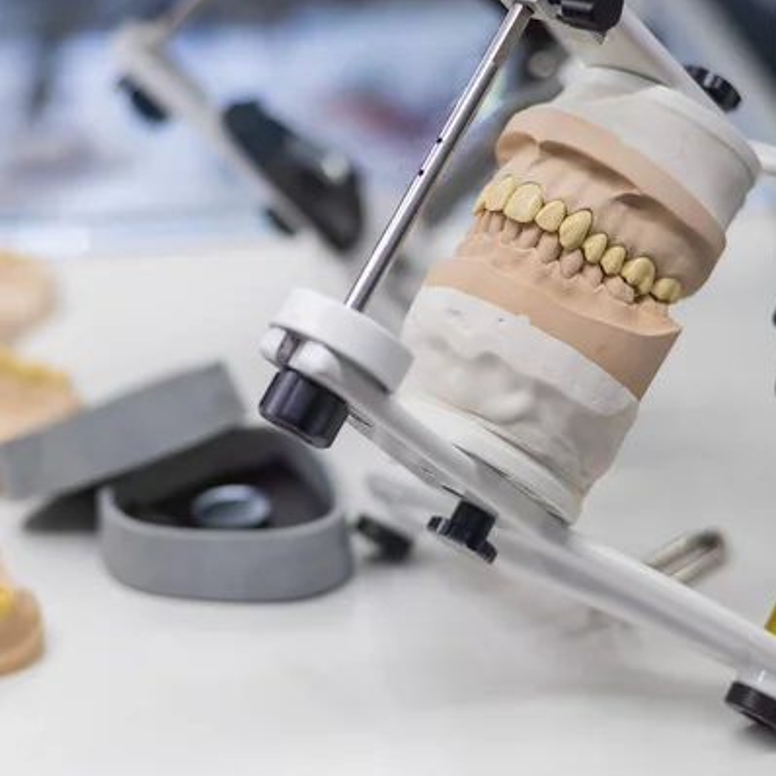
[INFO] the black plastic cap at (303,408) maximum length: 20 mm.
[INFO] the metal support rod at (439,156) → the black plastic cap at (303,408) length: 74 mm.
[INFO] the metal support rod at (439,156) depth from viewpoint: 657 mm.
